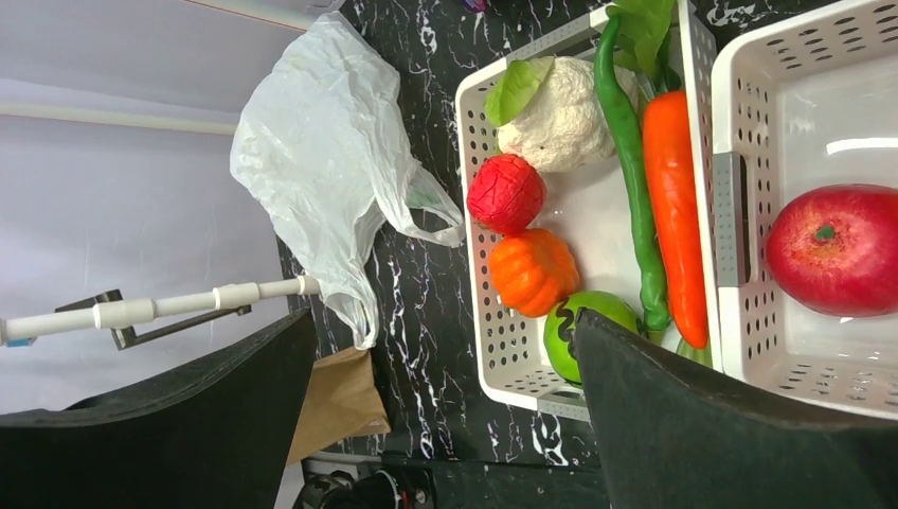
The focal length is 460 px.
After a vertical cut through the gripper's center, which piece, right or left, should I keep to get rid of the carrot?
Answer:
left
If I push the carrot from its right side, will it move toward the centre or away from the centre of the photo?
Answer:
toward the centre
